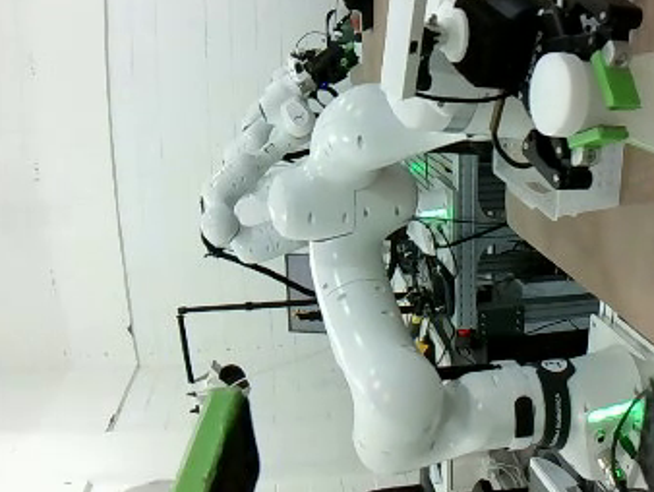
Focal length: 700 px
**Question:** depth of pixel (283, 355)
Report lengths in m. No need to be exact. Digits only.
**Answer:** 5.24

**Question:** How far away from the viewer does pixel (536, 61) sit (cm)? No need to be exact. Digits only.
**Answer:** 46

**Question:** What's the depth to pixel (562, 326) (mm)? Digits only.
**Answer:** 2317

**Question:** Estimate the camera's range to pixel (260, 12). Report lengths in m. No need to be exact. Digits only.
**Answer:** 4.78

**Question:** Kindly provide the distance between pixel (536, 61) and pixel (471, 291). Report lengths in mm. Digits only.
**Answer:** 1663

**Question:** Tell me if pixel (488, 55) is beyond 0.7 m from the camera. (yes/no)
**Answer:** no

